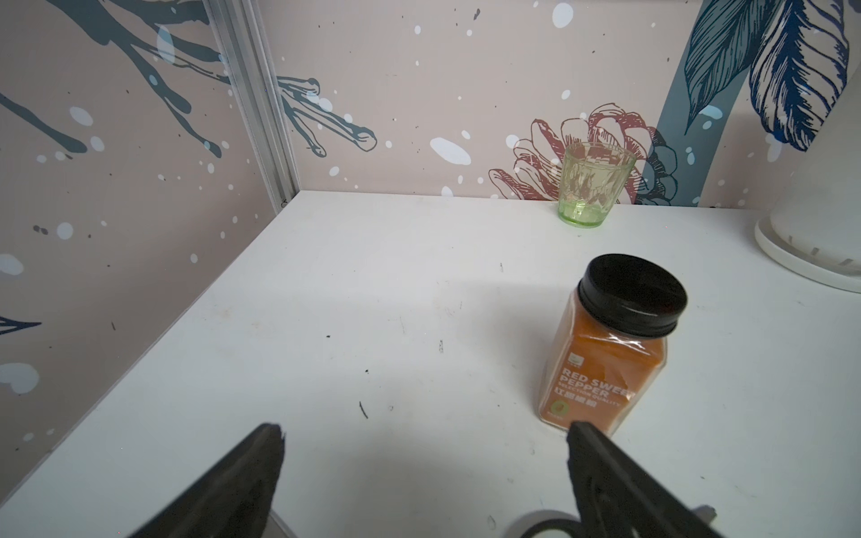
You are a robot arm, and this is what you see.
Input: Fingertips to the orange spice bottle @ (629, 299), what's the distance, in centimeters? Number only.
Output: 10.6
